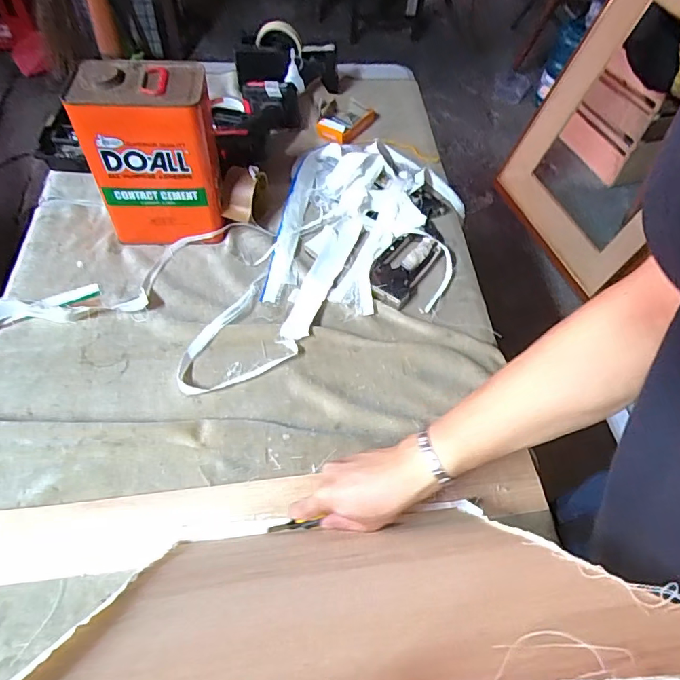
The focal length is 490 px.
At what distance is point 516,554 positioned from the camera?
339mm

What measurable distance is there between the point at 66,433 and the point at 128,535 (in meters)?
0.142

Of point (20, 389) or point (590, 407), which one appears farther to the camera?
point (20, 389)

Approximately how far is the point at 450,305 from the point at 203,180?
1.295ft

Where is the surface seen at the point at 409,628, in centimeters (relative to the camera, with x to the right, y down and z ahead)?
(3.3, 13.8, 23.4)

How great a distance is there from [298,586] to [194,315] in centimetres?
45.5

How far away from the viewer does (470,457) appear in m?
0.417

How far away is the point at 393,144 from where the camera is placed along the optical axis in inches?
36.48

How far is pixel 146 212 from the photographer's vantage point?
73.1 centimetres

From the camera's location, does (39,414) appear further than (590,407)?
Yes

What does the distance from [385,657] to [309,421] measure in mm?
413

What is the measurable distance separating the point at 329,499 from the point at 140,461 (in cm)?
25.6

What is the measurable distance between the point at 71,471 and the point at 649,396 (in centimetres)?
58.1

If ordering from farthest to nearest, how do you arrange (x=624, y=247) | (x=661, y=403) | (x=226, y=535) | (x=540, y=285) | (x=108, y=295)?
(x=540, y=285) → (x=624, y=247) → (x=108, y=295) → (x=226, y=535) → (x=661, y=403)

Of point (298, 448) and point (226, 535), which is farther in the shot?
point (298, 448)

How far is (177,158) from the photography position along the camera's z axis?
0.652m

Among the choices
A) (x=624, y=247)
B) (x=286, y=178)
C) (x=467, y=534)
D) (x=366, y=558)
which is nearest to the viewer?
(x=366, y=558)

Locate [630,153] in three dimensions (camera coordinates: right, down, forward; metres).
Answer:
(1.166, -0.747, 1.963)

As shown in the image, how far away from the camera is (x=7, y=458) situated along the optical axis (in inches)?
22.30

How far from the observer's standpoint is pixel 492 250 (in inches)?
71.87

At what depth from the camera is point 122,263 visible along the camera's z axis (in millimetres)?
751

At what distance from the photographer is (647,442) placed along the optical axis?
1.065 ft

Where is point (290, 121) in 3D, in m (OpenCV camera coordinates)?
(-0.094, -0.414, 0.925)
